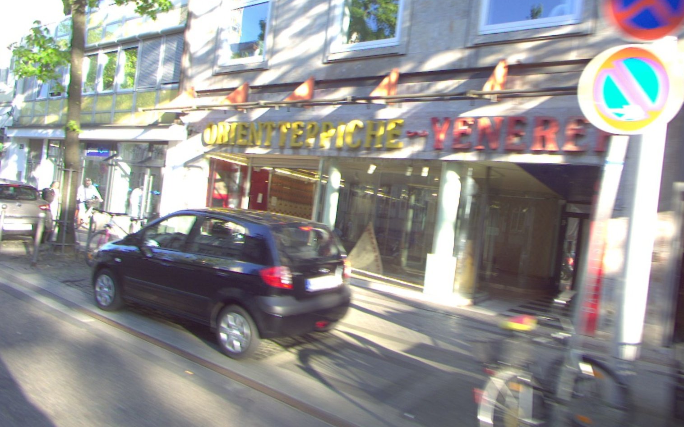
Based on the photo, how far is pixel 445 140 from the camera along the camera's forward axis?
870 centimetres

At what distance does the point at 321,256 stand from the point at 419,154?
426 centimetres

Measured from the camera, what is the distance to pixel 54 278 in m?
7.69

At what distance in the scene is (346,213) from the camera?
749 inches

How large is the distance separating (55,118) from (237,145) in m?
11.1

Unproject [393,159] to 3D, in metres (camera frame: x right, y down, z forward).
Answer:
(1.13, -1.12, 9.56)

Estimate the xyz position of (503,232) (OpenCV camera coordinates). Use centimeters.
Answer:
(506, 58, 1356)

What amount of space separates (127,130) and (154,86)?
5.42ft

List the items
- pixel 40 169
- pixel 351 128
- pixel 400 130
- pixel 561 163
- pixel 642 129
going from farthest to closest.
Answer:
1. pixel 40 169
2. pixel 351 128
3. pixel 400 130
4. pixel 561 163
5. pixel 642 129

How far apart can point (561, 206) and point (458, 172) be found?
5.62 m

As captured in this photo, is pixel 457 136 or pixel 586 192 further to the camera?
pixel 586 192

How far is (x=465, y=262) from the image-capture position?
10288mm

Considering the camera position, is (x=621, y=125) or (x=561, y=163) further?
(x=561, y=163)

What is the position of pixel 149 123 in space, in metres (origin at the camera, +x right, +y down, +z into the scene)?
(-6.16, -2.78, 14.98)

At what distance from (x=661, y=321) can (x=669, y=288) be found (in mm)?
506

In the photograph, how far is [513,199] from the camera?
44.0 ft

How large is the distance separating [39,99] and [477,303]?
20.0 meters

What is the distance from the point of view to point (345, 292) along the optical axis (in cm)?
534

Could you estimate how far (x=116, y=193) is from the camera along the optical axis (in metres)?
16.5

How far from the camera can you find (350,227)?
19.4 meters

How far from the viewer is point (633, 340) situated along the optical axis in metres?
4.17

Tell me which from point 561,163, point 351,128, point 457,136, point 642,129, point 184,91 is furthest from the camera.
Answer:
point 184,91

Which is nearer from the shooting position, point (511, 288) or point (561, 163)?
point (561, 163)
